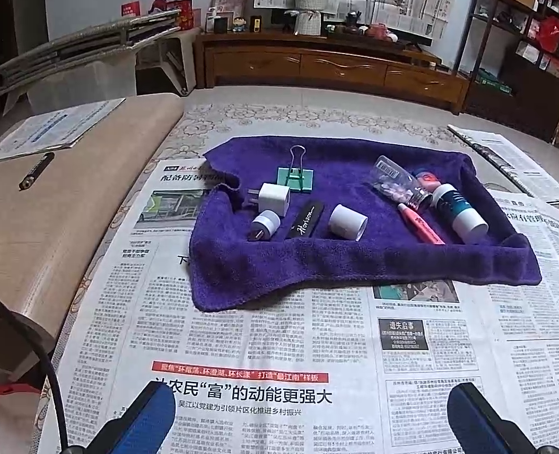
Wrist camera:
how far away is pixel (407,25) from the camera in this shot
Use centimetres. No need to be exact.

Close to 176 centimetres.

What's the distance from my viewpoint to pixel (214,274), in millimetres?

Looks like 265 millimetres.

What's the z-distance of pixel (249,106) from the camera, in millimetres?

Somewhere near 606 millimetres.

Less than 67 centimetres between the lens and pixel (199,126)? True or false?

true

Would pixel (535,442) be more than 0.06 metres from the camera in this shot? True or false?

true

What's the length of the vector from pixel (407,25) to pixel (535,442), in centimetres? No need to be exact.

That's roughly 231 centimetres.

